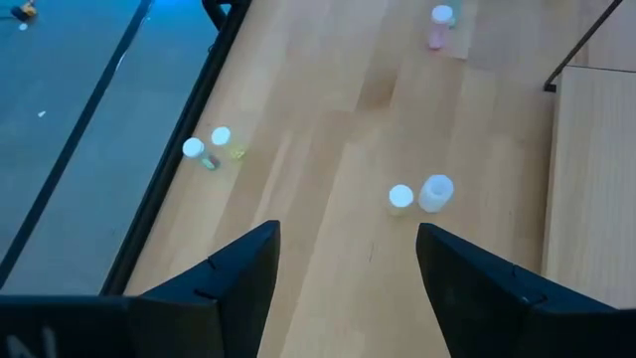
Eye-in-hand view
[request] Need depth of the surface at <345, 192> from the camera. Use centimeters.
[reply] Around 44.6 cm
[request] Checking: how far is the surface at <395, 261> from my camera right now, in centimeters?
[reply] Around 40.8 cm
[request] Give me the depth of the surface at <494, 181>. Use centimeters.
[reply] Around 41.9 cm
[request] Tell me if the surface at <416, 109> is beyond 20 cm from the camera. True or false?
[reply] True
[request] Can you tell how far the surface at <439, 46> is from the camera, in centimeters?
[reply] Around 49.0 cm
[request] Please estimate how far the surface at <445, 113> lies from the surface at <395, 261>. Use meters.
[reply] Around 0.221 m
